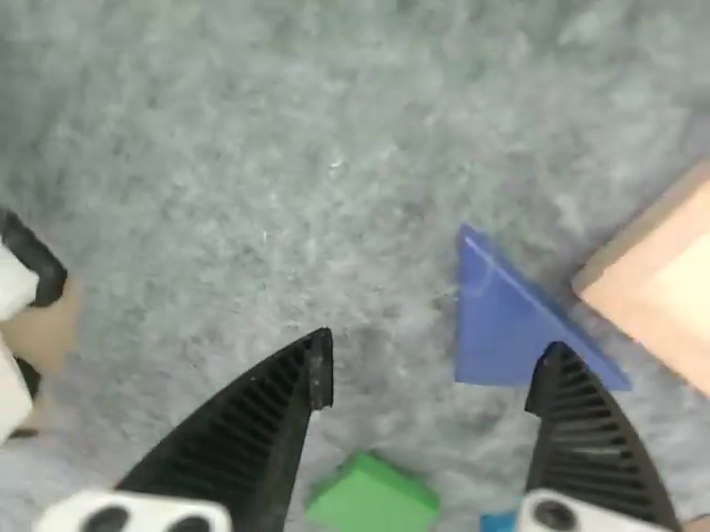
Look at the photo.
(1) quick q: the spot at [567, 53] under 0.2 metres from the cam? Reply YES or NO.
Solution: YES
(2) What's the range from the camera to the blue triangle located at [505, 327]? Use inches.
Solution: I'd say 5.5 inches.
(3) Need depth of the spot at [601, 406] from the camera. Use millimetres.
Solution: The spot at [601, 406] sits about 97 millimetres away.
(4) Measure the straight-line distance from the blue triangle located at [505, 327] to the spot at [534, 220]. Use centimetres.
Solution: Just about 3.1 centimetres.
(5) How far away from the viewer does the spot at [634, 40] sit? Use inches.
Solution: Roughly 4.2 inches from the viewpoint.
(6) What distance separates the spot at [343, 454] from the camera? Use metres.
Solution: That's 0.178 metres.
